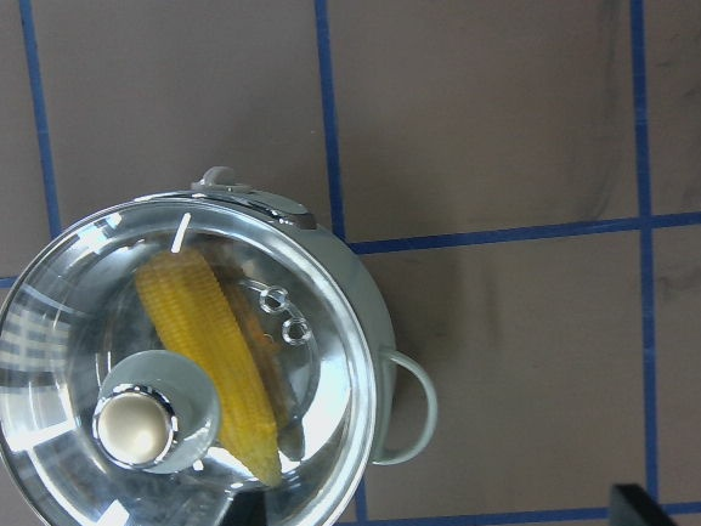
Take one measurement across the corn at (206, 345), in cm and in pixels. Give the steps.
Real span: about 17.8 cm
Edge pixels: (159, 253), (278, 483)
Span in pixels = sqrt((278 - 159)^2 + (483 - 253)^2) = 259 px
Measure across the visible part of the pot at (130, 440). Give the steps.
Real span: about 26.1 cm
Edge pixels: (39, 516), (348, 250)
Span in pixels = sqrt((348 - 39)^2 + (516 - 250)^2) = 408 px
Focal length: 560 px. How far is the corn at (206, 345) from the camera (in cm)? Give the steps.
Depth = focal length * real span / span in pixels = 560 * 17.8 / 259 = 38.5 cm
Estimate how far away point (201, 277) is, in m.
0.389
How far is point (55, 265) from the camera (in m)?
0.343
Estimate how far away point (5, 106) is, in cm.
46.6
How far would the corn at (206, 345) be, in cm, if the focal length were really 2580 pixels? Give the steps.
Depth = focal length * real span / span in pixels = 2580 * 17.8 / 259 = 177.3 cm
